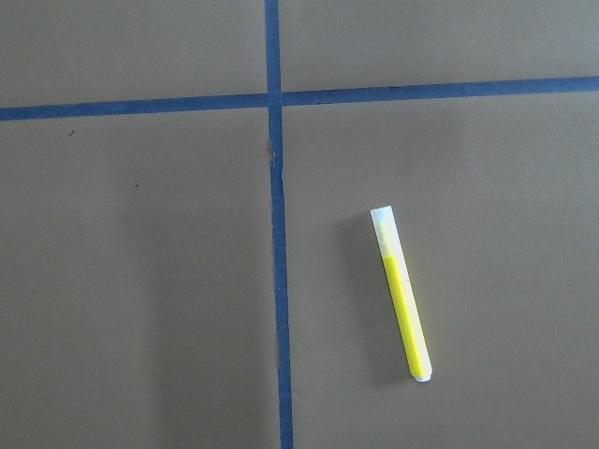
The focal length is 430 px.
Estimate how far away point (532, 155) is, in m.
0.315
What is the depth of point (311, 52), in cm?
31.9
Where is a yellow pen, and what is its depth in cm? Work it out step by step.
Position in the image: (387, 236)
Edge pixels: (380, 207), (423, 381)
Size in the image = sqrt((423 - 380)**2 + (381 - 207)**2) = 179 px
Actual size ~ 13.5 cm
Depth = focal length * actual size / size in the image = 430 * 13.5 / 179 = 32.4 cm
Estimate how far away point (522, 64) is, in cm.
31.1
